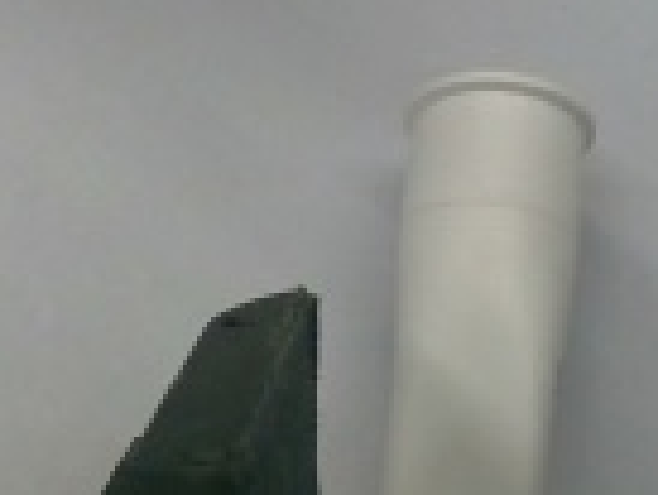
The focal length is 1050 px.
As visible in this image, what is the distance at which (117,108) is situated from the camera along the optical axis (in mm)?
167

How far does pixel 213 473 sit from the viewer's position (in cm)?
6.9

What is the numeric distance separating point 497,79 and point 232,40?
54 millimetres

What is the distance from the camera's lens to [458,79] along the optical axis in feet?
0.433

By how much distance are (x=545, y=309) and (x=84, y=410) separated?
0.214 feet

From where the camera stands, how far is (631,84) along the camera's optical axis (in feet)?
0.540

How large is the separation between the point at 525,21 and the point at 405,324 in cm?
6.7

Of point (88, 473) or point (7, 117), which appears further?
point (7, 117)

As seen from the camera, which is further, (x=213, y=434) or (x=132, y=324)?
(x=132, y=324)

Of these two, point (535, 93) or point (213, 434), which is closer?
point (213, 434)

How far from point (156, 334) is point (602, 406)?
0.064 m

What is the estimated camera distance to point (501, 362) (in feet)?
0.401

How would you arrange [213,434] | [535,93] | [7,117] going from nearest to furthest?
[213,434] < [535,93] < [7,117]

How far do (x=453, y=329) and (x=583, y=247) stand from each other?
38 millimetres

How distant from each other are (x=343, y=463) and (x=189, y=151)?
54mm

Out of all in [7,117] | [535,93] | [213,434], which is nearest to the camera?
[213,434]

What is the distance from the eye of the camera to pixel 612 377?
145 mm

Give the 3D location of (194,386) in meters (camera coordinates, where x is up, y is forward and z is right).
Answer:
(-0.011, 0.082, -0.010)

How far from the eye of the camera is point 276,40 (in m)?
0.171

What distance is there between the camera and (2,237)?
0.158 metres

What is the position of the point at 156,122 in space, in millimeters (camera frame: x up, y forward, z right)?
(19, 165, -26)

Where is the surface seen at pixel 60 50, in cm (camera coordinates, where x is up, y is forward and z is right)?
(3.1, 17.1, -4.2)

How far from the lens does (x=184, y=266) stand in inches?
6.09
